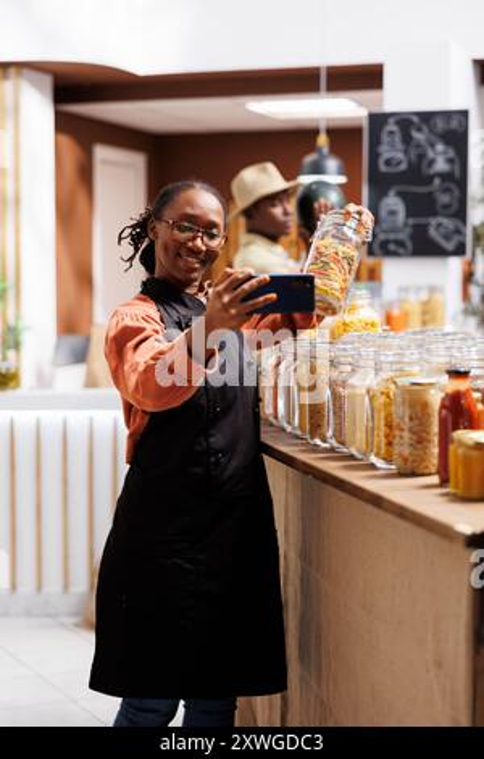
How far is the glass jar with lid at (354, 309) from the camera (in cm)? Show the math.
Endpoints: (356, 283), (356, 333)
Real size ≈ 12.0 cm
Apparent size = 333 − 283 = 50 px
Focal length ≈ 1230 px
Depth = focal length × real size ÷ apparent size = 1230 × 12.0 ÷ 50 = 295.2 cm
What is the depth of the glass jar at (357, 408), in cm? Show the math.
Endpoints: (362, 345), (355, 457)
Real size ≈ 22.5 cm
Apparent size = √((362 − 355)² + (457 − 345)²) = 112 px
Depth = focal length × real size ÷ apparent size = 1230 × 22.5 ÷ 112 = 247.1 cm
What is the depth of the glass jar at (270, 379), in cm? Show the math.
Endpoints: (269, 345), (267, 420)
Real size ≈ 18.4 cm
Apparent size = √((269 − 267)² + (420 − 345)²) = 75 px
Depth = focal length × real size ÷ apparent size = 1230 × 18.4 ÷ 75 = 301.8 cm
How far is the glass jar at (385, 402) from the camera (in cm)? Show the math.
Endpoints: (394, 335), (375, 465)
Real size ≈ 25.6 cm
Apparent size = √((394 − 375)² + (465 − 335)²) = 131 px
Depth = focal length × real size ÷ apparent size = 1230 × 25.6 ÷ 131 = 240.4 cm
